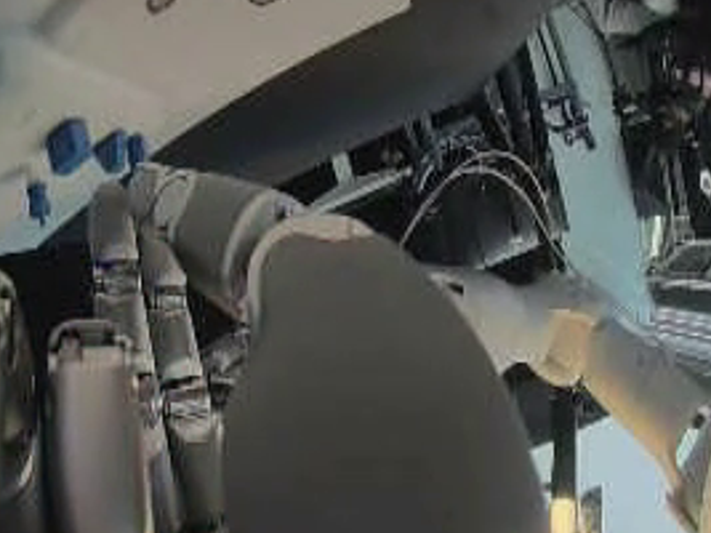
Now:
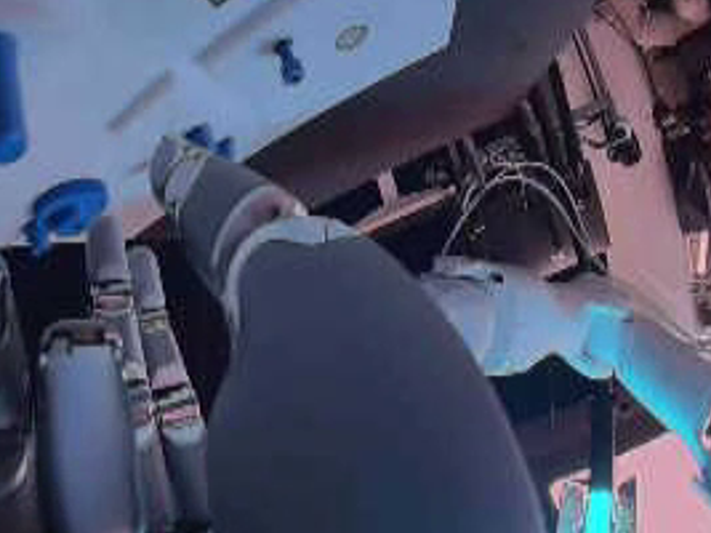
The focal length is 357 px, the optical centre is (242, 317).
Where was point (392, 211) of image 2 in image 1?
[348, 192]
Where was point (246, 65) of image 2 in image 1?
[109, 26]
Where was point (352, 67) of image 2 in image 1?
[282, 35]
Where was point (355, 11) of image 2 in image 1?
out of view
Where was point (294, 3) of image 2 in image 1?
out of view
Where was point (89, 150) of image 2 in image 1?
out of view
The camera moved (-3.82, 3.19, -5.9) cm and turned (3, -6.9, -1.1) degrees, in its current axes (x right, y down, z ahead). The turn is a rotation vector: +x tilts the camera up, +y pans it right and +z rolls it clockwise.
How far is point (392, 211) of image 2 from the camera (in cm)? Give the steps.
Same point in image 1: (348, 192)
Lens distortion: too large to triangulate
Depth by eye ~ 152.8 cm
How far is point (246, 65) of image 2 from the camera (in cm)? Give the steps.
Same point in image 1: (109, 26)
Lens distortion: too large to triangulate
Depth by eye ~ 19.4 cm
